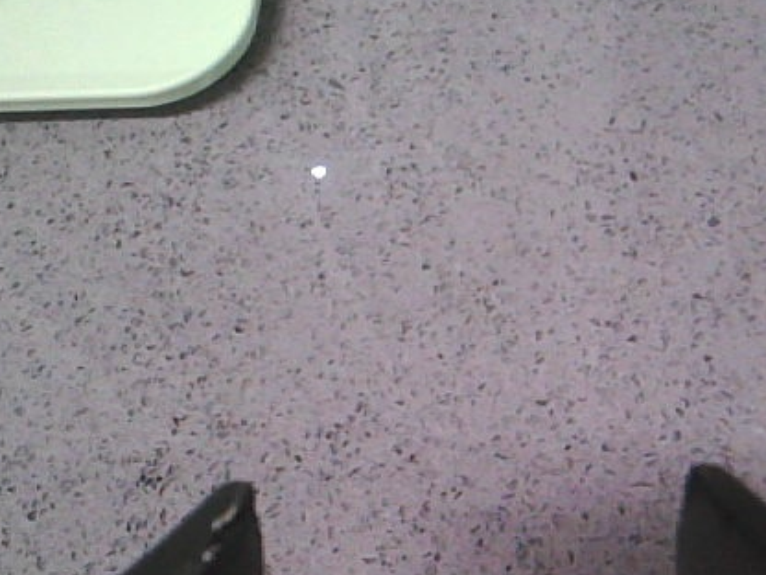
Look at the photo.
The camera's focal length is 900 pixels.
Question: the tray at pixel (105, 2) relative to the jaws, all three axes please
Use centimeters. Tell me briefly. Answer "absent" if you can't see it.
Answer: Should be 12.7 cm left, 5.4 cm up and 22.7 cm forward.

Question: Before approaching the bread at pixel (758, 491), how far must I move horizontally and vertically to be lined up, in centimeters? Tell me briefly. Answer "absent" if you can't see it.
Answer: absent

